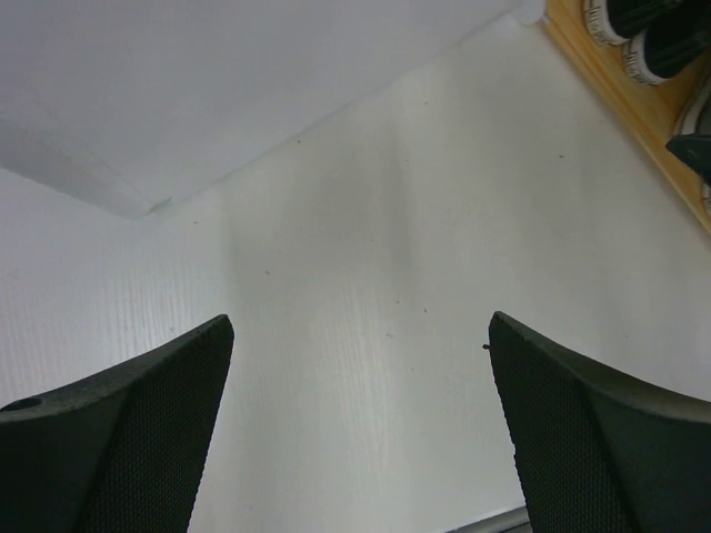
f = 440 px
the black shoe @ x=613, y=21 axial distance ahead of gripper: 36.0 cm
lateral move to align with the black shoe @ x=613, y=21: right 24.2 cm
